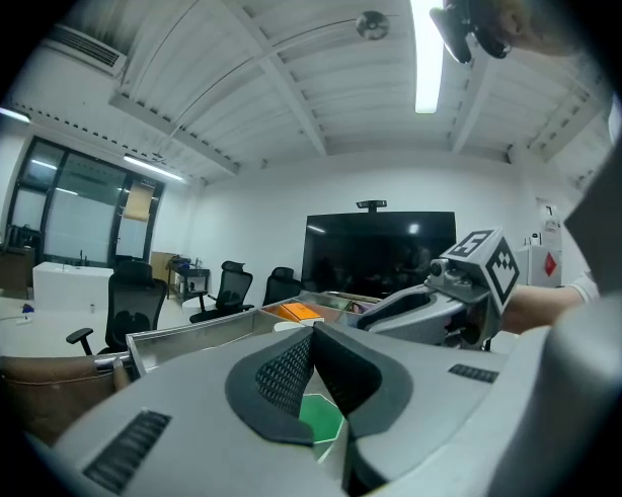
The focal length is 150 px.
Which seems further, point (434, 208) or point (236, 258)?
point (236, 258)

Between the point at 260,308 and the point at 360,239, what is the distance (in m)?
0.954

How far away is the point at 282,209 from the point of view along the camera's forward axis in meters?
2.076

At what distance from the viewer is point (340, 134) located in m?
1.689

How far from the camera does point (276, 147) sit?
2.045m

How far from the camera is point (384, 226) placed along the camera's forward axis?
1095 millimetres

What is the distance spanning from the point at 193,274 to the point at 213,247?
60.0cm

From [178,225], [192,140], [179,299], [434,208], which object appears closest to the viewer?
[434,208]

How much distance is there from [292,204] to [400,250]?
1.482 meters

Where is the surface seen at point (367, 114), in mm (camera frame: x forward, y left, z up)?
(1330, -619, 1491)

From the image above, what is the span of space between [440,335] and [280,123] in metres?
2.295

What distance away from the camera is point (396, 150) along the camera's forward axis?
157.6cm

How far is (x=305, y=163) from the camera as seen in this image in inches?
80.44

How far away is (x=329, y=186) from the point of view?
1855 millimetres

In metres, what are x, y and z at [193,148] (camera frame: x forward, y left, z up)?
(1.747, 1.768, 1.527)

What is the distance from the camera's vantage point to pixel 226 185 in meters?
2.677

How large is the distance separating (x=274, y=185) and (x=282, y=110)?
3.416 ft

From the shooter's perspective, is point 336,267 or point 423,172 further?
point 423,172

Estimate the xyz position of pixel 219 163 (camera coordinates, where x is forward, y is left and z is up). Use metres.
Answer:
(2.194, 1.557, 1.454)

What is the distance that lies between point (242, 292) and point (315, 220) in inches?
48.09

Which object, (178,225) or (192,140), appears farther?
(178,225)

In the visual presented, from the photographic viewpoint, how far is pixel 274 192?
217.4 centimetres

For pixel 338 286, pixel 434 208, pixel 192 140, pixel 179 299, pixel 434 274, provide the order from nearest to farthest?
1. pixel 434 274
2. pixel 338 286
3. pixel 434 208
4. pixel 192 140
5. pixel 179 299
